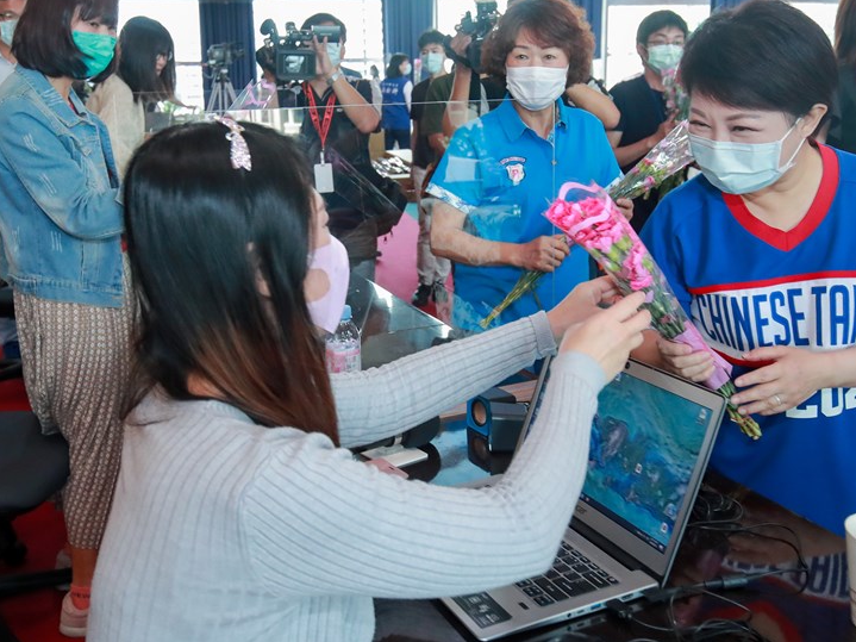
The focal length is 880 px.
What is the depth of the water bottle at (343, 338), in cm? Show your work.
Endpoints: (344, 305), (347, 372)
Actual size ≈ 13.8 cm
Size in the image = √((347 - 344)² + (372 - 305)²) = 67 px
Depth = focal length × actual size / size in the image = 880 × 13.8 / 67 = 181.3 cm
